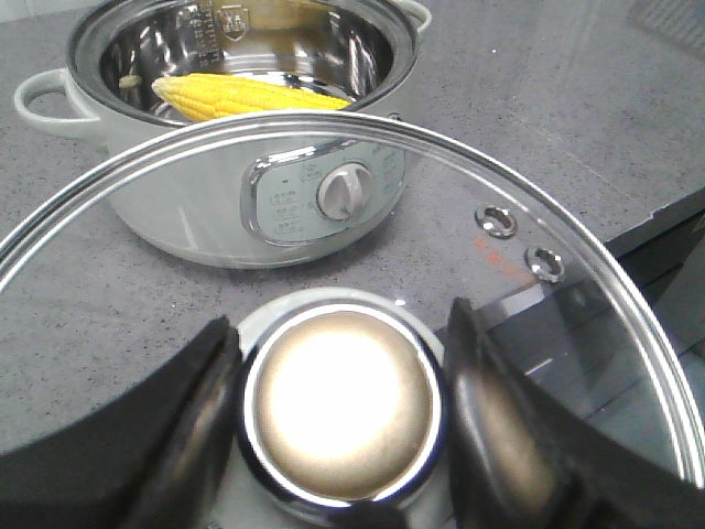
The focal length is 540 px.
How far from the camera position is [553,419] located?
8.2cm

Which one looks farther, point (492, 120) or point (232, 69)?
point (492, 120)

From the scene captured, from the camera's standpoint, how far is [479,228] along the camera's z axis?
1.462 feet

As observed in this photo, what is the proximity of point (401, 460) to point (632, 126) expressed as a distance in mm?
556

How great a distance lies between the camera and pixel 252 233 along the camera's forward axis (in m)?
0.348

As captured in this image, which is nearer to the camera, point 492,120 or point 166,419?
point 166,419

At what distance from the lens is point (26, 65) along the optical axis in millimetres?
607

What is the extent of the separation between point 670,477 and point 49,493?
0.243 feet

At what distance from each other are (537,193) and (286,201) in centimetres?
17.4

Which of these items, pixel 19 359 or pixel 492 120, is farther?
pixel 492 120

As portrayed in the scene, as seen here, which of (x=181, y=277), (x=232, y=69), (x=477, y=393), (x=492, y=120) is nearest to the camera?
(x=477, y=393)

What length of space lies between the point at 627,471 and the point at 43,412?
1.122 feet

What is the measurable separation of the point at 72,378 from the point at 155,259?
0.342ft

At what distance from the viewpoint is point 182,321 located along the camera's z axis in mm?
371

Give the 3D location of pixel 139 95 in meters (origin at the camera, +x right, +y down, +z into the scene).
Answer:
(-0.168, -0.114, 0.427)

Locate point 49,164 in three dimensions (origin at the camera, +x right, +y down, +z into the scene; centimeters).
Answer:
(-27.1, -6.7, 48.5)

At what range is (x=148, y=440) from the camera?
0.238 feet

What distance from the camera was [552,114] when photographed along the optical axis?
0.568 m

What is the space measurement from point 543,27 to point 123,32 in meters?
0.537

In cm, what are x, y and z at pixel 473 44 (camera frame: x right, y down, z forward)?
(14.9, -24.3, 67.5)

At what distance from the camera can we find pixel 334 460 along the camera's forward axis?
0.327ft

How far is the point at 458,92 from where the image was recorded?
595mm

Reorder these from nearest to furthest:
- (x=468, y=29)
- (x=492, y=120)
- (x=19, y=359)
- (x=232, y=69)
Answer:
(x=19, y=359) → (x=232, y=69) → (x=492, y=120) → (x=468, y=29)
